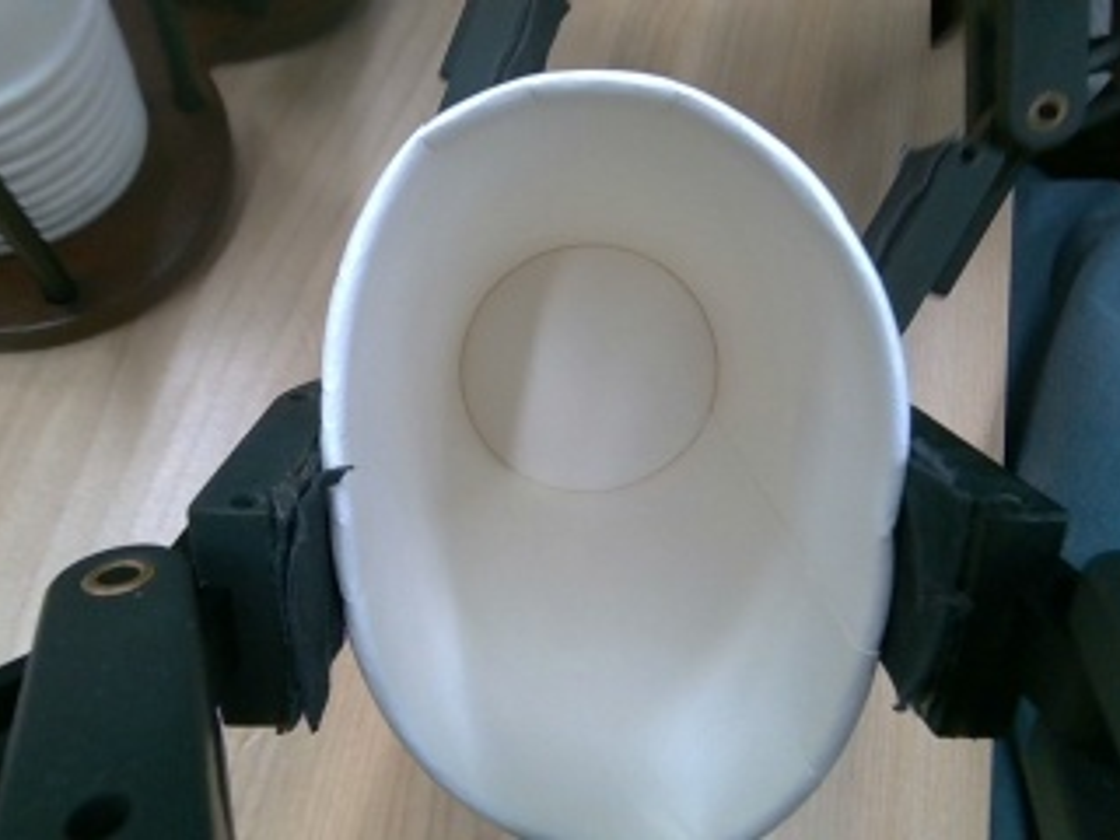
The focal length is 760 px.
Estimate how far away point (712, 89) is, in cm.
25.9
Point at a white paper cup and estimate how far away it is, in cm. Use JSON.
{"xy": [617, 411], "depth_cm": 14.2}
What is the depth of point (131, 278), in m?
0.188
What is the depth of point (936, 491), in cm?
7.4
